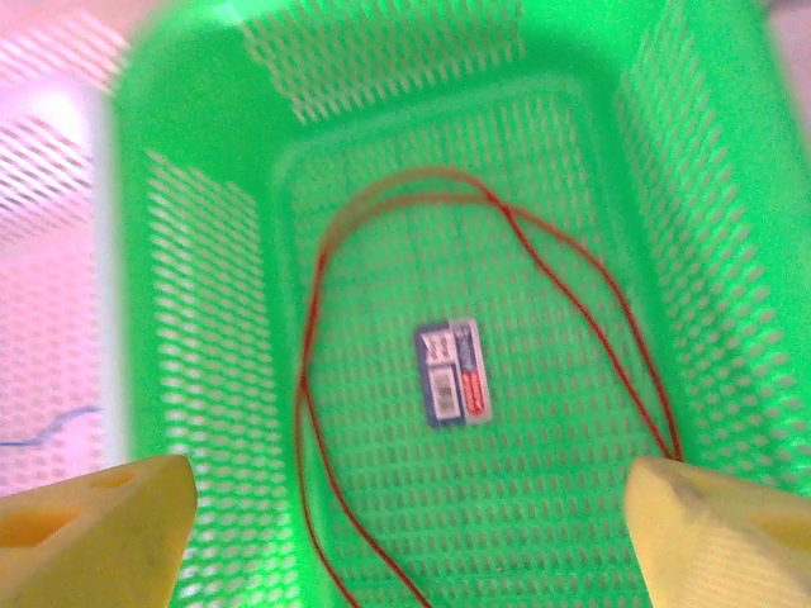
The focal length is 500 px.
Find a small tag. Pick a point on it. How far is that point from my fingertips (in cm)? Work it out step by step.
Where the fingertips would meet: at (410, 482), depth ≈ 9.4 cm
Small tag: at (449, 347), depth ≈ 26.6 cm
Forward = object depth - fingertip depth = 26.6 - 9.4 = 17.2 cm
Right of the fingertips ≈ 2.3 cm
Down from the fingertips ≈ -1.0 cm
Total distance = √(forward² + right² + down²) = √(17.2² + 2.3² + (-1.0)²) = 17.4 cm
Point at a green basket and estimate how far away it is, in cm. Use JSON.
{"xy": [626, 119], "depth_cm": 23.8}
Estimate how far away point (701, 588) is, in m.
0.07
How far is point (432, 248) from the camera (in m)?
0.28
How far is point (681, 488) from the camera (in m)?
0.08
